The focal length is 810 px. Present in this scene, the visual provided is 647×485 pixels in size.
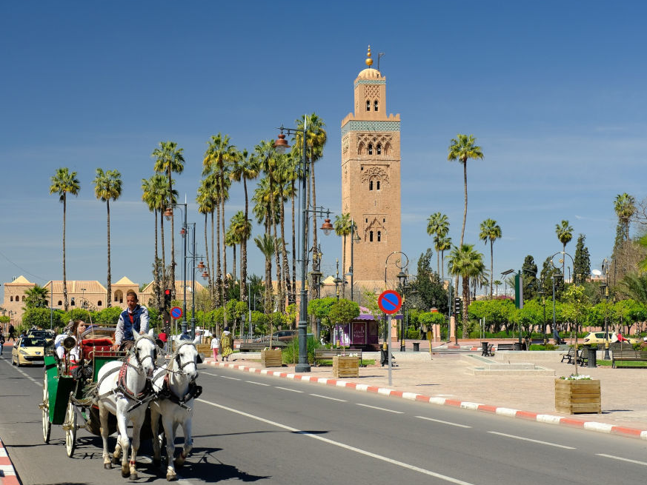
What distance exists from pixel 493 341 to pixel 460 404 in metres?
62.5

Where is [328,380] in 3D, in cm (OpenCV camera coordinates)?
(17, 451, 2627)

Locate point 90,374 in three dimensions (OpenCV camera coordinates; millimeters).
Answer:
(-3193, 1804, 11014)

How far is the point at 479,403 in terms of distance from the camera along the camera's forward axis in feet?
61.2

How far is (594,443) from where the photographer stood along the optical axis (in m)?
12.7

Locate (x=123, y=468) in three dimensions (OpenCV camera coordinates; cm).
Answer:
(-225, 254, 907)

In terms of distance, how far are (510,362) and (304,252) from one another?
1555cm

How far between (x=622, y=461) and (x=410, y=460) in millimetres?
2884

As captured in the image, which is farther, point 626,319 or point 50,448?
point 626,319

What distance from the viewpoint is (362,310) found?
55898 mm

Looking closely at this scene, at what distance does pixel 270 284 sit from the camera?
7615cm

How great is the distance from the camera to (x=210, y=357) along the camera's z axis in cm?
4539

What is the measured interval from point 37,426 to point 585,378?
1072cm

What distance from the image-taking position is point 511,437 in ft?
43.5

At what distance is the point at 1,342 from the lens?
46730 mm

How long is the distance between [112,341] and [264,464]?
3.18 meters

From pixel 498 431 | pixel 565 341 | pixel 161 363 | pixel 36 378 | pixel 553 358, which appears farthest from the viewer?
pixel 565 341

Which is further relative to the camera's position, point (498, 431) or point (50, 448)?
point (498, 431)

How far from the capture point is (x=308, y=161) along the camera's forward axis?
72.9m

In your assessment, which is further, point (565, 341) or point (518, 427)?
point (565, 341)

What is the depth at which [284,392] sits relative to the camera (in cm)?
2227

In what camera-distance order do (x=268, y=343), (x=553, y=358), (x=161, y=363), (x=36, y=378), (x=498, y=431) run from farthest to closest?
(x=268, y=343) → (x=553, y=358) → (x=36, y=378) → (x=498, y=431) → (x=161, y=363)

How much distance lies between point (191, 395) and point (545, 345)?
46.0 metres
